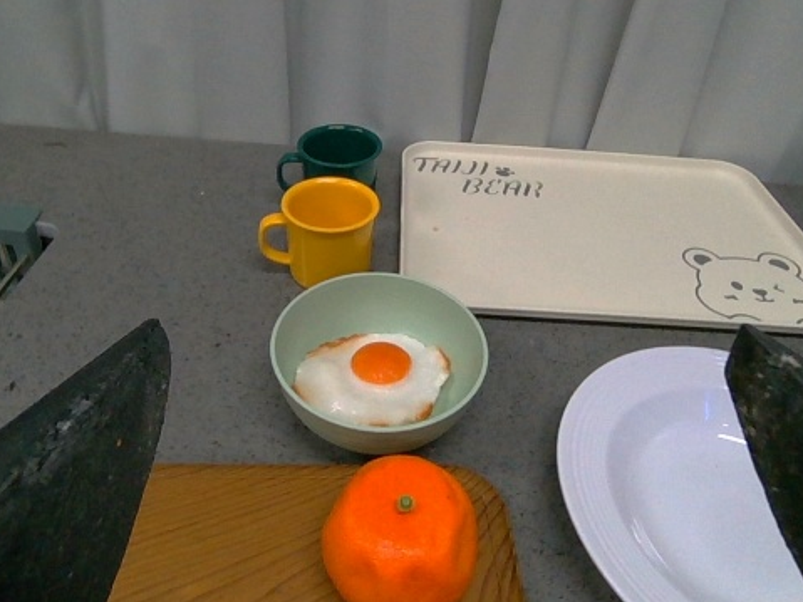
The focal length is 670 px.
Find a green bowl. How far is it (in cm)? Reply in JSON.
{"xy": [373, 301], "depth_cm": 46.5}
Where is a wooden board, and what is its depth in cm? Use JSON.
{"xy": [223, 540], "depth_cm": 34.3}
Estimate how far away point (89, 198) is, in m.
0.642
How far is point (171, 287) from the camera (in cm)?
53.3
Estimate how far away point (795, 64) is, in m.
0.650
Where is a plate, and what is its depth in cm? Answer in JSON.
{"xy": [663, 493], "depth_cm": 39.0}
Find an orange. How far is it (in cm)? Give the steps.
Position in the image: (399, 530)
Endpoints: (322, 534), (476, 534)
Apparent size = 476 - 322 = 154 px
Real size ≈ 7.1 cm
Distance from the camera = focal length × real size / apparent size = 670 × 7.1 / 154 = 30.9 cm
